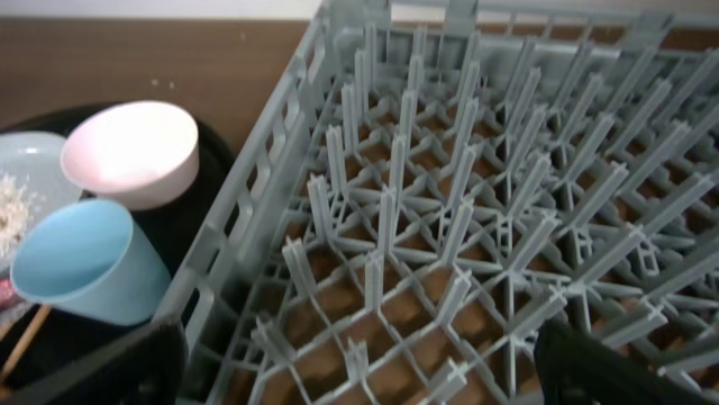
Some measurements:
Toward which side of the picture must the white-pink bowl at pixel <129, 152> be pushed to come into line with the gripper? right
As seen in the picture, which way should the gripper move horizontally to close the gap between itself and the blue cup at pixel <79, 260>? left
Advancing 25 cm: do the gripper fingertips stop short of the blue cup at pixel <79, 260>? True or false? False
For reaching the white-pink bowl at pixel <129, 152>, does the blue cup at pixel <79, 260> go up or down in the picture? up
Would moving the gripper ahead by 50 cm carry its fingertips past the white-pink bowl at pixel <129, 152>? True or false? True
